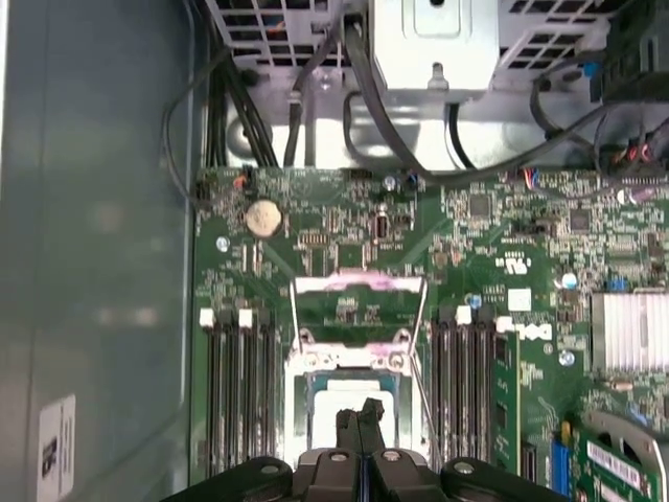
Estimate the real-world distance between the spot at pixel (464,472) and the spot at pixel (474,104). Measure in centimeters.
Roughly 22.2 cm.
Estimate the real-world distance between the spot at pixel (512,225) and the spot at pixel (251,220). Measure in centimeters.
Roughly 15.0 cm.
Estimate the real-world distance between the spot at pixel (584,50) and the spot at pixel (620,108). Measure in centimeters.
Roughly 5.0 cm.
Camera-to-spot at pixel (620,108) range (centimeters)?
Roughly 25.1 cm.
